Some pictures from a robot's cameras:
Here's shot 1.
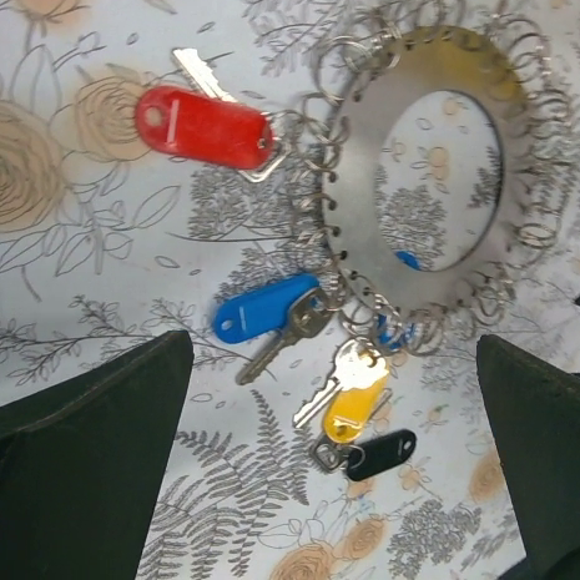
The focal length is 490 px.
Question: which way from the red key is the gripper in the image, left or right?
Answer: right

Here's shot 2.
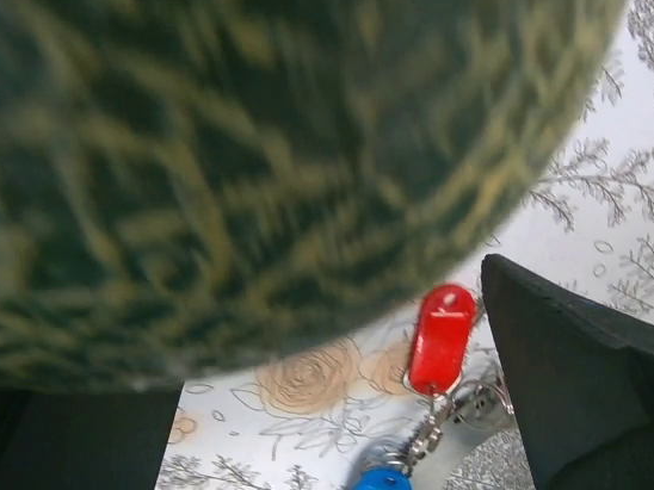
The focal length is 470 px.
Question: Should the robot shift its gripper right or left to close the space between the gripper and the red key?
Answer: right

